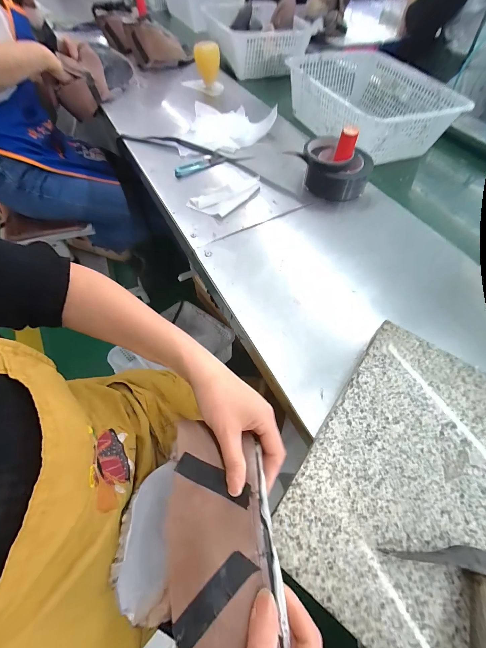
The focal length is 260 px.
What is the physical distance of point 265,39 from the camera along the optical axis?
0.803 meters

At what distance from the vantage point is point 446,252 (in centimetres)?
42.6

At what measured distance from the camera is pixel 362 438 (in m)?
0.281

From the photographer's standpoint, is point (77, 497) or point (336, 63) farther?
point (336, 63)

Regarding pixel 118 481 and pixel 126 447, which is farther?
pixel 126 447

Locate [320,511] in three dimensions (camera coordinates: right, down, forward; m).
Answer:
(0.075, 0.180, 0.250)

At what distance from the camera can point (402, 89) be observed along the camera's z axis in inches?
28.76

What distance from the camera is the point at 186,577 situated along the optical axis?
0.204 meters

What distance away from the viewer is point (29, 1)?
1.208 metres

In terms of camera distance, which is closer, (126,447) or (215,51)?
(126,447)

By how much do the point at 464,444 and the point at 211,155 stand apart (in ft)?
2.200

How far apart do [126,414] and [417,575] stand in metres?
0.342

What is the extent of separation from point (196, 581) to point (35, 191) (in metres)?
1.001

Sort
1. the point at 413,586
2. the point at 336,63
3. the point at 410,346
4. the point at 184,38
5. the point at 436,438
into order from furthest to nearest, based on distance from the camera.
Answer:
the point at 184,38, the point at 336,63, the point at 410,346, the point at 436,438, the point at 413,586

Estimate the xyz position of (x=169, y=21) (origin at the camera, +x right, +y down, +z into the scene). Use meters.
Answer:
(-0.366, -1.495, 1.304)

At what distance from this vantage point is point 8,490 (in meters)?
0.140

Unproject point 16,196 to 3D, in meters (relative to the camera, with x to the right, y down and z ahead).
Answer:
(-0.677, -0.378, 0.789)

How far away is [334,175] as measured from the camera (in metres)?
0.493

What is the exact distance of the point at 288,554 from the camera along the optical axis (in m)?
0.234

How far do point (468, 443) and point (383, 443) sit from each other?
0.091m

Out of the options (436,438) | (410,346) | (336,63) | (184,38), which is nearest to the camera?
(436,438)

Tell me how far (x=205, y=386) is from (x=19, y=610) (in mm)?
158

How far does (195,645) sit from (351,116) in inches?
33.02
